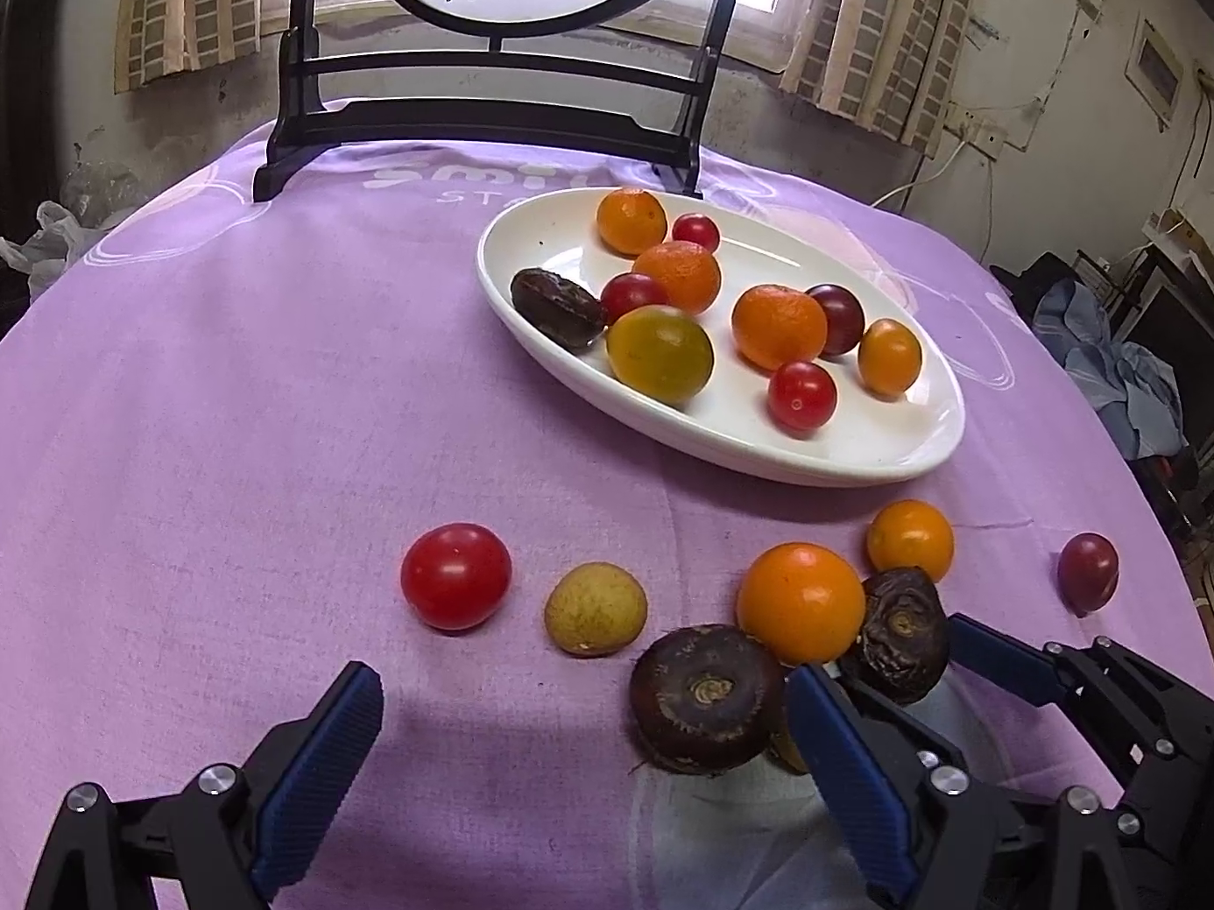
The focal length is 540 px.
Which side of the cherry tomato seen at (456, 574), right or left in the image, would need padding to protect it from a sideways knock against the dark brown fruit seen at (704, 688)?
Right
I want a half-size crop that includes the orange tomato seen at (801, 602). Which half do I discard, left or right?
Left
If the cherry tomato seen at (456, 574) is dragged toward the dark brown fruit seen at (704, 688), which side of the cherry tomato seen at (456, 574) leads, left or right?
Right
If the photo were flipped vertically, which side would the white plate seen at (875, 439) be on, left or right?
Right
